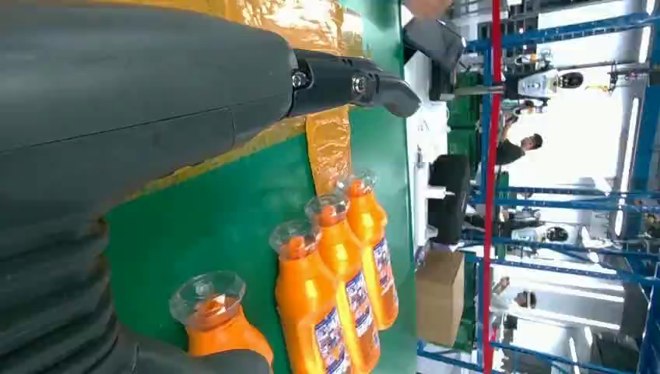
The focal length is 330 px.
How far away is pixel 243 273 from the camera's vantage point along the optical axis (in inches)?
14.64

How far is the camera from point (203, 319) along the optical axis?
0.284 m

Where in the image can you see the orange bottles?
[342, 280]

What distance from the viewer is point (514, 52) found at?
3388mm
